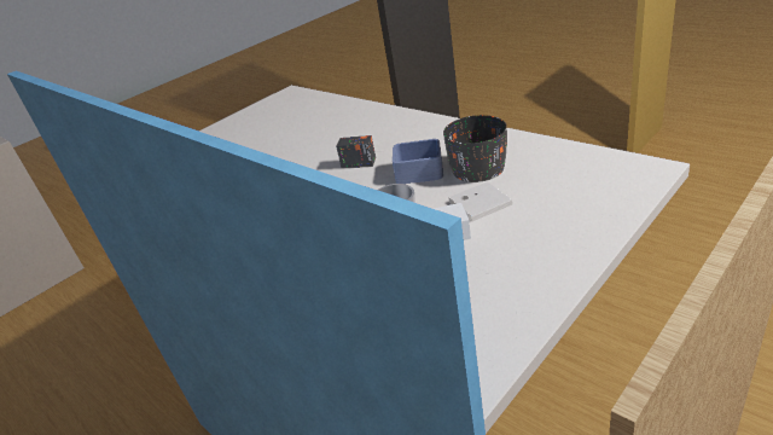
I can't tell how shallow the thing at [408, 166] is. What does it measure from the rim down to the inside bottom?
about 4.5 centimeters
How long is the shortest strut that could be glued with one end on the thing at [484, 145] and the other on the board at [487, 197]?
about 2.0 centimeters
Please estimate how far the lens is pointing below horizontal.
about 33 degrees
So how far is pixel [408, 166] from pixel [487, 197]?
about 18.3 centimeters
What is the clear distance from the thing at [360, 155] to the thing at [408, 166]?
about 5.5 centimeters
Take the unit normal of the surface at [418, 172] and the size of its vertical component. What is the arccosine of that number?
about 90 degrees
